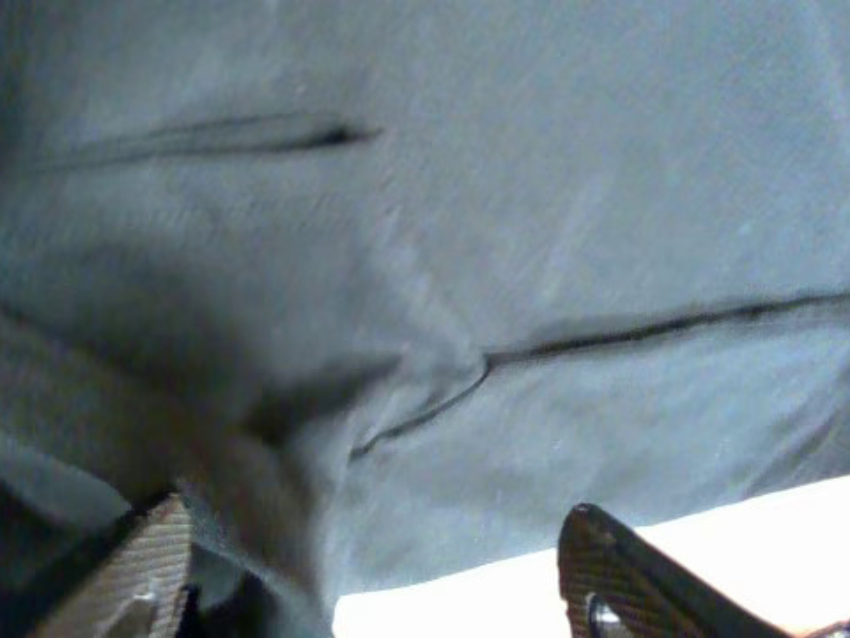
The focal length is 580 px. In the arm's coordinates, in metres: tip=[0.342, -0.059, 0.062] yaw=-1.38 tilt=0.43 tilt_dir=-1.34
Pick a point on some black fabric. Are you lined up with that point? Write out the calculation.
Black fabric: pixel (417, 268)
Going straight down, the gripper lands at: (262, 341)
Gap right in the image ≈ 0.047 m
Gap up in the image ≈ 0.014 m
Image right, in the arm's axes = (cos(yaw), sin(yaw)) = (cos(-1.38), sin(-1.38)) = (0.190, -0.982)
Image up, in the arm's axes = (-sin(yaw), cos(yaw)) = (0.982, 0.190)
Move = gap right × image right + gap up × image up = 0.047 × (0.190, -0.982) + 0.014 × (0.982, 0.190) = (0.023, -0.043) m
New position = tip + move = (0.342, -0.059) + (0.023, -0.043) = (0.365, -0.102) m
Distance to move = √(0.023² + (-0.043)²) = 0.049 m
Lined up (within 0.02 m)? 0.049 ≥ 0.02, so no
